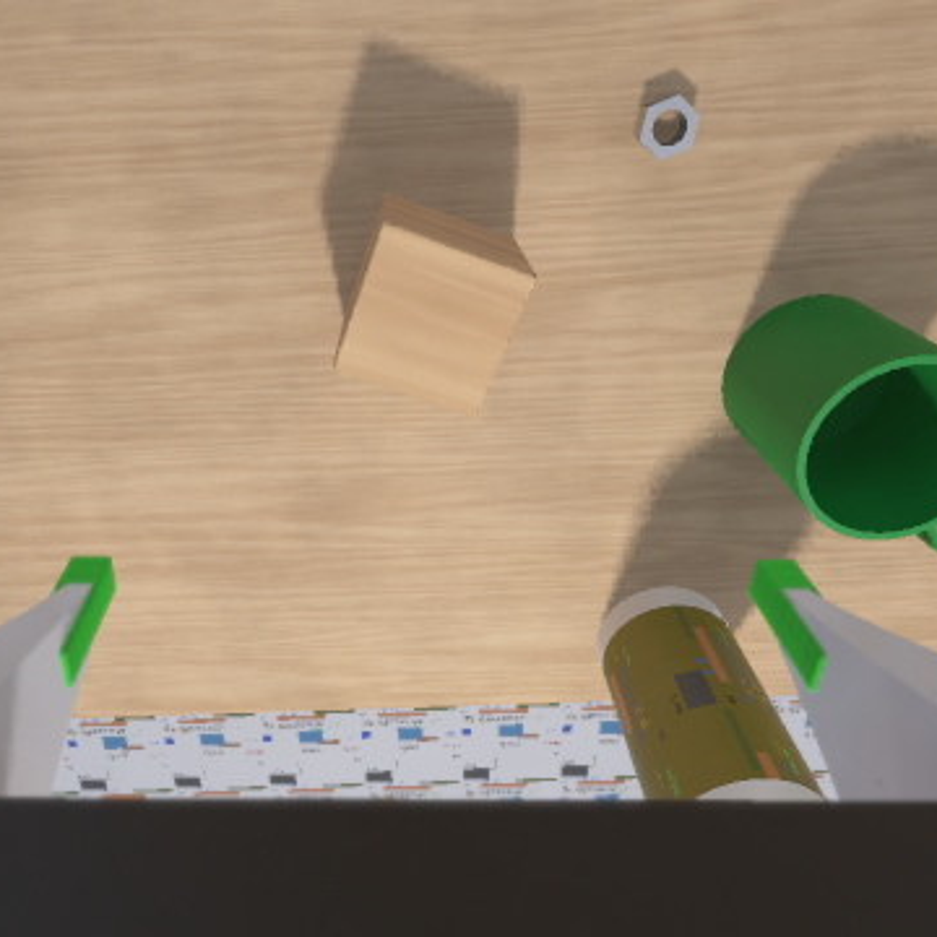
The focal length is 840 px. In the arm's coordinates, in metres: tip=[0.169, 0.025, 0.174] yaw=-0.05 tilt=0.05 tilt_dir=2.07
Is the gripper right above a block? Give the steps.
Block: pixel (433, 305)
Going straight down, the gripper lands at: (418, 315)
Offset right in the image: about 0.006 m
Offset up in the image: about 0.004 m
Image right, in the arm's axes = (cos(yaw), sin(yaw)) = (cos(-0.05), sin(-0.05)) = (0.999, -0.050)
Image up, in the arm's axes = (-sin(yaw), cos(yaw)) = (0.050, 0.999)
Move = offset right * image right + offset up * image up = 0.006 * (0.999, -0.050) + 0.004 * (0.050, 0.999) = (0.006, 0.004) m
Target = tip + move = (0.169, 0.025) + (0.006, 0.004) = (0.175, 0.029) m
Length of the move = sqrt(0.006^2 + 0.004^2) = 0.007 m
Lined up (within 0.02 m)? 0.007 < 0.02, so yes
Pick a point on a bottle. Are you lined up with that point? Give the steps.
Bottle: pixel (696, 704)
Going straight down, the gripper lands at: (418, 315)
Offset right in the image: about 0.116 m
Offset up in the image: about -0.150 m
Image right, in the arm's axes = (cos(yaw), sin(yaw)) = (cos(-0.05), sin(-0.05)) = (0.999, -0.050)
Image up, in the arm's axes = (-sin(yaw), cos(yaw)) = (0.050, 0.999)
Move = offset right * image right + offset up * image up = 0.116 * (0.999, -0.050) + (-0.150) * (0.050, 0.999) = (0.108, -0.156) m
Target = tip + move = (0.169, 0.025) + (0.108, -0.156) = (0.277, -0.131) m
Length of the move = sqrt(0.108^2 + (-0.156)^2) = 0.190 m
Lined up (within 0.02 m)? 0.190 >= 0.02, so no
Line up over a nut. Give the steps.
Nut: pixel (678, 139)
Going straight down, the gripper lands at: (418, 315)
Offset right in the image: about 0.095 m
Offset up in the image: about 0.052 m
Image right, in the arm's axes = (cos(yaw), sin(yaw)) = (cos(-0.05), sin(-0.05)) = (0.999, -0.050)
Image up, in the arm's axes = (-sin(yaw), cos(yaw)) = (0.050, 0.999)
Move = offset right * image right + offset up * image up = 0.095 * (0.999, -0.050) + 0.052 * (0.050, 0.999) = (0.098, 0.047) m
Target = tip + move = (0.169, 0.025) + (0.098, 0.047) = (0.267, 0.072) m
Length of the move = sqrt(0.098^2 + 0.047^2) = 0.109 m
Lined up before the move (within 0.02 m)? 0.109 >= 0.02, so no
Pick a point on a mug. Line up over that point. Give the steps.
Mug: pixel (878, 433)
Going straight down, the gripper lands at: (418, 315)
Offset right in the image: about 0.192 m
Offset up in the image: about -0.058 m
Image right, in the arm's axes = (cos(yaw), sin(yaw)) = (cos(-0.05), sin(-0.05)) = (0.999, -0.050)
Image up, in the arm's axes = (-sin(yaw), cos(yaw)) = (0.050, 0.999)
Move = offset right * image right + offset up * image up = 0.192 * (0.999, -0.050) + (-0.058) * (0.050, 0.999) = (0.189, -0.068) m
Target = tip + move = (0.169, 0.025) + (0.189, -0.068) = (0.358, -0.043) m
Length of the move = sqrt(0.189^2 + (-0.068)^2) = 0.201 m
Lined up before the move (within 0.02 m)? 0.201 >= 0.02, so no
